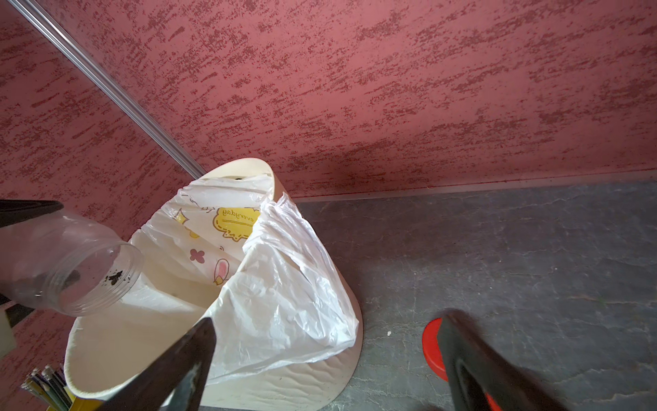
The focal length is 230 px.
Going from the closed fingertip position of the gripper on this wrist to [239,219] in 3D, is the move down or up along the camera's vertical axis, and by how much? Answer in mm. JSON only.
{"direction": "up", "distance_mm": 24}

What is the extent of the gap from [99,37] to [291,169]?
534mm

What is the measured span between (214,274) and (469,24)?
0.50 m

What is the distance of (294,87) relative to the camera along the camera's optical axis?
1.525 feet

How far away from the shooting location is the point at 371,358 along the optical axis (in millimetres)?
365

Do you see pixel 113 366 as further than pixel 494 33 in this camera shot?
No

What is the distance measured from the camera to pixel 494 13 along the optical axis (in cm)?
29.3

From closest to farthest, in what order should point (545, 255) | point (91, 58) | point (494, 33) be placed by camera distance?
point (494, 33) < point (545, 255) < point (91, 58)

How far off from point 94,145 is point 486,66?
91.5 centimetres

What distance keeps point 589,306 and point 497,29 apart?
349mm

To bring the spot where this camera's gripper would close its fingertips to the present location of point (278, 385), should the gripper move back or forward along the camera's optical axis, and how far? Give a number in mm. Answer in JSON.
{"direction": "forward", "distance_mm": 156}

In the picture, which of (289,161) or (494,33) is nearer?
(494,33)

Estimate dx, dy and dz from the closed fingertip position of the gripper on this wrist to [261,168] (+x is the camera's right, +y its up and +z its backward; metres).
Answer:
(-0.078, 0.088, -0.188)

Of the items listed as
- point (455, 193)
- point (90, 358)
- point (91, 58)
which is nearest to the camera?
point (90, 358)

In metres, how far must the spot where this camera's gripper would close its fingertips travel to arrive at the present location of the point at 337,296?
0.09

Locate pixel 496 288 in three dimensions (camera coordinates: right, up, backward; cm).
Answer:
(25.7, -12.2, -34.4)

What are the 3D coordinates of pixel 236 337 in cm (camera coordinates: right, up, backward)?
(-6.8, -9.8, -17.9)

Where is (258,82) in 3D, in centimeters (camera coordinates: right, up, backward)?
(-13.8, 23.2, -48.4)

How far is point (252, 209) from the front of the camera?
0.33 m

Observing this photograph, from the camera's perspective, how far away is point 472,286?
361mm

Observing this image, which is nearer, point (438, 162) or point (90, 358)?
point (90, 358)

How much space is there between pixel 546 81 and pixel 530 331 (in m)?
0.32

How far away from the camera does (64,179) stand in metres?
0.58

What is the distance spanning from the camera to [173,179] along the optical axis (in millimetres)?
788

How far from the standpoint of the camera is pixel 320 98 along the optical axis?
46.3cm

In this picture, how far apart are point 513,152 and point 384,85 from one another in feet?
0.84

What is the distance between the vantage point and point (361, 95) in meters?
0.43
